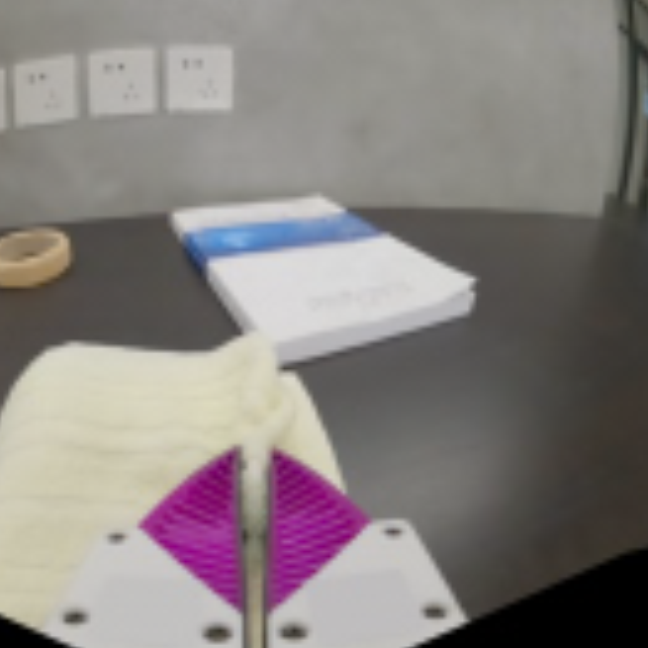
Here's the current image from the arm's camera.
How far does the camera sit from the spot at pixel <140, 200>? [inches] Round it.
21 in
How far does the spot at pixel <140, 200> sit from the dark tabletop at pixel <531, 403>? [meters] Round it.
0.52 m
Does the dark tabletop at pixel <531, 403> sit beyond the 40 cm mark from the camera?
No
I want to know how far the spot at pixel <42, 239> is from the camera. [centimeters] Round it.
40 cm
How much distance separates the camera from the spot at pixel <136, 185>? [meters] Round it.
0.52 m
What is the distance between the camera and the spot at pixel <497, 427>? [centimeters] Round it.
27 cm
